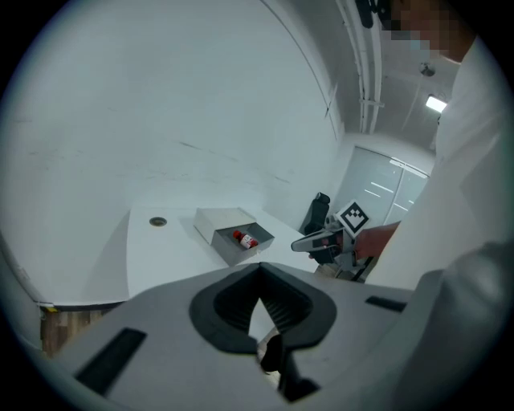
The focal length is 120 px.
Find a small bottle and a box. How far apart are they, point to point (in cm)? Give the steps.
Small bottle: pixel (245, 240), depth ≈ 44.1 cm
Box: pixel (217, 225), depth ≈ 41.3 cm
Difference in the image plane ≈ 11.5 cm
Depth difference = 44.1 - 41.3 = 2.8 cm
Total distance = sqrt(difference in the image plane^2 + depth difference^2) = sqrt(11.5^2 + 2.8^2) = 11.8 cm
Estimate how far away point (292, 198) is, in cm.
133.0
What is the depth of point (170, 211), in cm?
47.4
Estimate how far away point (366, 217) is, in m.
0.212
